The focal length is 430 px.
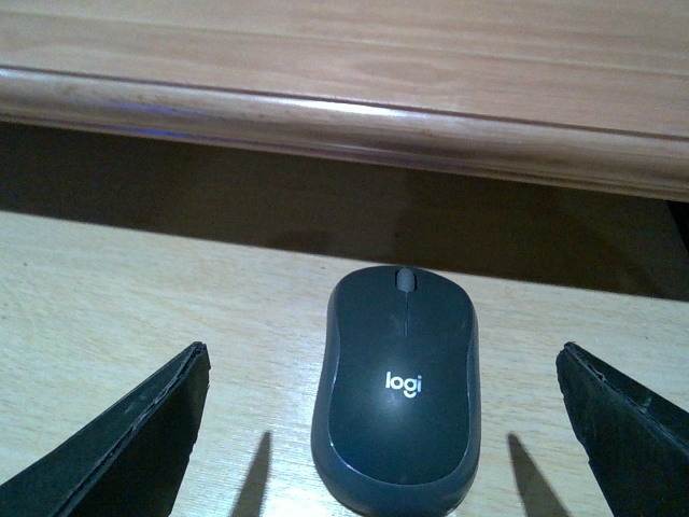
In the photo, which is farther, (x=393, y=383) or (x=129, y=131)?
(x=129, y=131)

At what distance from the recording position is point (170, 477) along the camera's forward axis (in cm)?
8.4

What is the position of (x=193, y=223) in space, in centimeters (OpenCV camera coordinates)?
(-7.8, -2.1, 22.2)

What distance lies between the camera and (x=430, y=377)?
139mm

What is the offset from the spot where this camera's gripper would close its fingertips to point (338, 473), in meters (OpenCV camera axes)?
(-0.010, 0.040, 0.026)

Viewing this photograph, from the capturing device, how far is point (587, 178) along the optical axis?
0.156 meters

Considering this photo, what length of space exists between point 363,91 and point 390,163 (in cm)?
2.9

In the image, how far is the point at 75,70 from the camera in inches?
6.69

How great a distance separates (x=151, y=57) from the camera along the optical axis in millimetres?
176

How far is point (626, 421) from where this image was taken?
0.079m

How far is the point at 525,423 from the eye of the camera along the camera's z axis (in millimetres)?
163

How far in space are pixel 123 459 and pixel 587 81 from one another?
0.198 meters

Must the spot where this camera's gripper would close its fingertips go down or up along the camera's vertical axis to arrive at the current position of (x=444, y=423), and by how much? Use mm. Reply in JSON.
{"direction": "down", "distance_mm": 27}

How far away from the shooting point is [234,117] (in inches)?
6.27

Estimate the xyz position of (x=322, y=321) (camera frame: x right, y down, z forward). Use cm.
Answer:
(-1.0, 2.5, 18.8)

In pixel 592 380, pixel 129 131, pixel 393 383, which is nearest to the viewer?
pixel 592 380

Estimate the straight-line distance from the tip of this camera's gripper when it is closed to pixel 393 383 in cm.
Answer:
4.1

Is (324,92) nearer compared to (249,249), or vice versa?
(324,92)

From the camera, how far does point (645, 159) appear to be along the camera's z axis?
0.148 metres

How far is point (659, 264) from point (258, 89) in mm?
207

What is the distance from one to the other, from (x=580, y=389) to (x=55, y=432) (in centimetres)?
17.3

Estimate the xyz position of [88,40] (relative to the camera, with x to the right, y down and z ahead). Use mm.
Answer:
(-111, -97, 184)

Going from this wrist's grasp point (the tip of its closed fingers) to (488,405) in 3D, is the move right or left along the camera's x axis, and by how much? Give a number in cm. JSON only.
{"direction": "right", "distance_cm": 4.8}

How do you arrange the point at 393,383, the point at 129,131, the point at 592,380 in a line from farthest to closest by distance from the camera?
1. the point at 129,131
2. the point at 393,383
3. the point at 592,380

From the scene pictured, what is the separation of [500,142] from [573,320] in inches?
3.65

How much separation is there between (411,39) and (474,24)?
0.033 m

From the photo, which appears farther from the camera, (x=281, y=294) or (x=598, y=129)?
(x=281, y=294)
